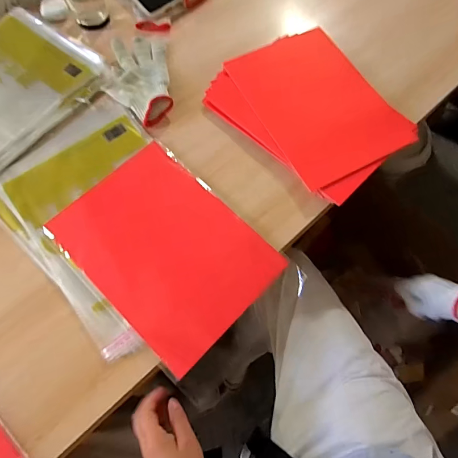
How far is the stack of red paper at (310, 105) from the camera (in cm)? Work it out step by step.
Edge pixels: (224, 62), (353, 193)
Physical size ≈ 31.6 cm
Size in the image = √((353 - 224)² + (193 - 62)²) = 184 px
Focal length ≈ 350 px
Depth = focal length · physical size / size in the image = 350 · 31.6 / 184 = 60.1 cm
